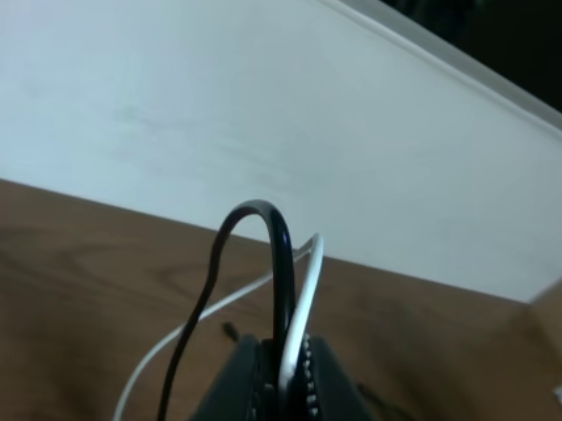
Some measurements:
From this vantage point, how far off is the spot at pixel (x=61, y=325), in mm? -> Around 437 mm.
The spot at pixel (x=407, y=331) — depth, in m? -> 0.720 m or so.
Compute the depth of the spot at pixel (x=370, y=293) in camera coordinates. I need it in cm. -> It's roughly 74.4 cm from the lens.
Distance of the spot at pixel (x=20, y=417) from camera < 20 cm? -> nope
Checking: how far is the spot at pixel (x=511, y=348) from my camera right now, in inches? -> It's about 33.5 in away.
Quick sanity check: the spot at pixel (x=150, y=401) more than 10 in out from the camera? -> yep
